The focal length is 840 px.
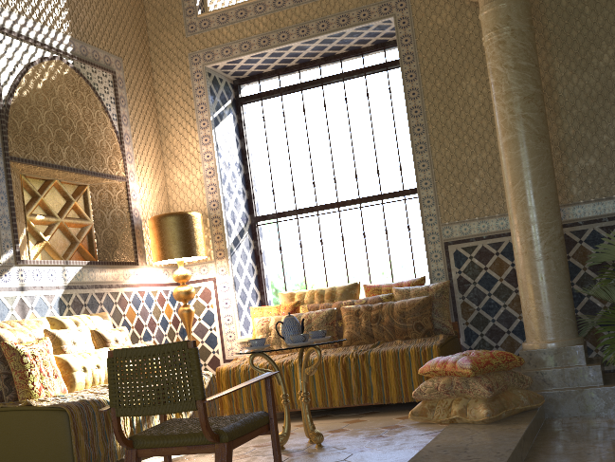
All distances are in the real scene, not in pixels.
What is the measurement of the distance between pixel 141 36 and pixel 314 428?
694 centimetres

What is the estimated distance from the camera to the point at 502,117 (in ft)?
32.3

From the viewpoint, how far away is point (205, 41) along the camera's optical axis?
12198mm

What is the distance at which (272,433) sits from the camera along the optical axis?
547 centimetres

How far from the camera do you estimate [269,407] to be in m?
5.49

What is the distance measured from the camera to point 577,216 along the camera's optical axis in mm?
10325

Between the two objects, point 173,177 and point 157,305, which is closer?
point 157,305

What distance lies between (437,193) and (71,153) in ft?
15.2

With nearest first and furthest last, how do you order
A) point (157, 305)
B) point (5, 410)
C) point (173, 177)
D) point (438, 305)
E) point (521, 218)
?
point (5, 410) → point (521, 218) → point (438, 305) → point (157, 305) → point (173, 177)

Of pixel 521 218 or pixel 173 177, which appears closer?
pixel 521 218

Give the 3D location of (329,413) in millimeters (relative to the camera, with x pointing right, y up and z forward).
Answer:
(271, -2264, 10354)

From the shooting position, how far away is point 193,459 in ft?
26.3

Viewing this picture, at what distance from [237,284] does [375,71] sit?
367 cm

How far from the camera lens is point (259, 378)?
5.38 metres

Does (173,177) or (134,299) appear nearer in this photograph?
(134,299)

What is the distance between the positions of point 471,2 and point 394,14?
3.25ft

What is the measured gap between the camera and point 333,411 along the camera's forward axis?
1050 centimetres

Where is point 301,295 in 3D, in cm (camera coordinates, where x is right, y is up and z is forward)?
(-8, -87, 1125)

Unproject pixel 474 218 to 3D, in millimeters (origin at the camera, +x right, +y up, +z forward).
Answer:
(2105, 150, 10748)

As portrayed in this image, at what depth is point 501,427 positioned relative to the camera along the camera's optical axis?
777cm

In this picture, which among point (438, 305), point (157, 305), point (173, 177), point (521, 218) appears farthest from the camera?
point (173, 177)

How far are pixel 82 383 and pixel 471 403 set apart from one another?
3.89 m

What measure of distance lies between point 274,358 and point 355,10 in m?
4.74
